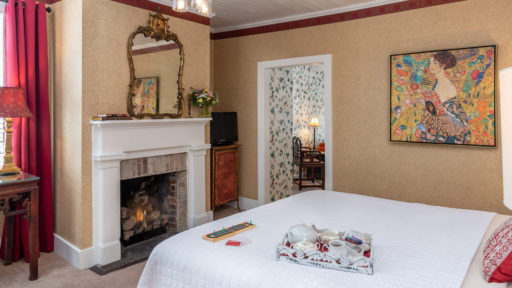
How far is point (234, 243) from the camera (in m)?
2.04
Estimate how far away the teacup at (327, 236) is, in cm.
203.3
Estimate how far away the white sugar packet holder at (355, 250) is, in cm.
178.1
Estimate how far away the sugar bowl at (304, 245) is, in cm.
188.3
